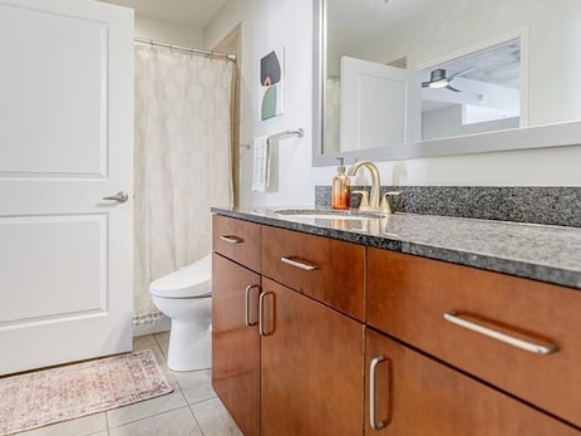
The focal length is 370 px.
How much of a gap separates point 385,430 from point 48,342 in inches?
70.1

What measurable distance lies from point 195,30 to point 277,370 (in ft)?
9.91

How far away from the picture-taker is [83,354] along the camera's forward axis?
187 cm

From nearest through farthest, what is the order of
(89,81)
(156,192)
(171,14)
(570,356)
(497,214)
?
1. (570,356)
2. (497,214)
3. (89,81)
4. (156,192)
5. (171,14)

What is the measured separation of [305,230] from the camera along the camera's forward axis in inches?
35.9

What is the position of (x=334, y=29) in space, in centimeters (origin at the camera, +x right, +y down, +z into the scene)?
(19, -86, 169)

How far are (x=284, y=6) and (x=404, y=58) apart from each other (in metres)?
0.95

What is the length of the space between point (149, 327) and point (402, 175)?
1770mm

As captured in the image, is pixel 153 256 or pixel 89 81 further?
pixel 153 256

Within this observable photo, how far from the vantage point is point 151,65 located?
7.12ft

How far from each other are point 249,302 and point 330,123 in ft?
3.12

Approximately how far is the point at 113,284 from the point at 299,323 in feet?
4.65

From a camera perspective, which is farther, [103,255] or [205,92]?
[205,92]

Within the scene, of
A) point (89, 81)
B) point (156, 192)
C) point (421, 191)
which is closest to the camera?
point (421, 191)

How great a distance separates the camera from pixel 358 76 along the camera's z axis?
162 cm

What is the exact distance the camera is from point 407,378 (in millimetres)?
673

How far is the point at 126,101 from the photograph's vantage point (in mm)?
1935

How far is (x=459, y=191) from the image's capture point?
3.90 feet

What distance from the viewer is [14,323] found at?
1.70 metres

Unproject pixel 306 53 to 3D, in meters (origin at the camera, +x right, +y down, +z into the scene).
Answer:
(0.08, -0.83, 1.84)

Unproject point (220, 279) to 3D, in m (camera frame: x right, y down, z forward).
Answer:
(-0.28, 0.24, 1.43)

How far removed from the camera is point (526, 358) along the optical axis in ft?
1.67

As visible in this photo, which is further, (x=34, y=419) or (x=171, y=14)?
(x=171, y=14)
